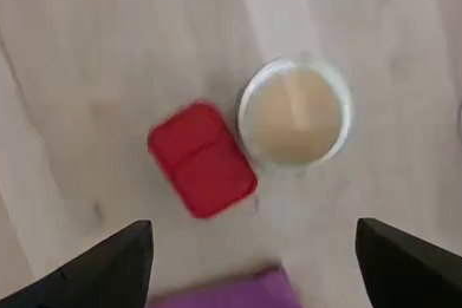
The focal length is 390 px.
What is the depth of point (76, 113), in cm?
30.3
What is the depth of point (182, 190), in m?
0.231
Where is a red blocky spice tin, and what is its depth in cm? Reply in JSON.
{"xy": [193, 144], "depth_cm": 22.4}
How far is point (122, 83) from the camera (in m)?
0.300
